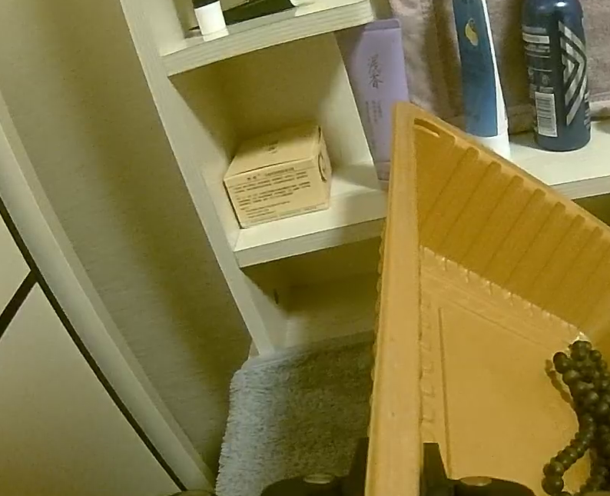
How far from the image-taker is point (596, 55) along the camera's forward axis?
1.162 feet

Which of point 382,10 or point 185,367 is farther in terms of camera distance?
point 185,367

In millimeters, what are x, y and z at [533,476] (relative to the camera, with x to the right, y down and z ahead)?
(93, 94, 211)

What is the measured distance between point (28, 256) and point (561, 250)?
1.267 feet

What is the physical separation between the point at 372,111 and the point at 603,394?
0.213m

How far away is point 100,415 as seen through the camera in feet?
1.533

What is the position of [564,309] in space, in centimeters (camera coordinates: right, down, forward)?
(16.1, 3.6, 33.0)

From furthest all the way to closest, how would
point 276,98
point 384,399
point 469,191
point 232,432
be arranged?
point 276,98, point 232,432, point 469,191, point 384,399

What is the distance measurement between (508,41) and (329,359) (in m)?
0.249

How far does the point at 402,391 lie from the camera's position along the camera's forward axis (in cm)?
12.1

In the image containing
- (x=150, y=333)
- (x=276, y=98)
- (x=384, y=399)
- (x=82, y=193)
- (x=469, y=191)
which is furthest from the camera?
(x=150, y=333)

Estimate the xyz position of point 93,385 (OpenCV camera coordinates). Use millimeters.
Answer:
(-188, 113, 468)

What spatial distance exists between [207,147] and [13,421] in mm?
234

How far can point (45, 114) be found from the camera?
0.412 m

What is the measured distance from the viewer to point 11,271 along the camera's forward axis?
1.299 ft

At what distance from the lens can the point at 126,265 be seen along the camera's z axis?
1.594ft

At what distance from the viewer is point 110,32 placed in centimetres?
38.8

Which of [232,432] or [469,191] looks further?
[232,432]

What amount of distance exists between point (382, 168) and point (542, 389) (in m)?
0.171

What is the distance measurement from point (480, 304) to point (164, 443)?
1.244 feet

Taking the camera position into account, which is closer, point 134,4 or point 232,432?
point 134,4

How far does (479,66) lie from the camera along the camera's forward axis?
0.331m

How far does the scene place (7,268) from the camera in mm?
392
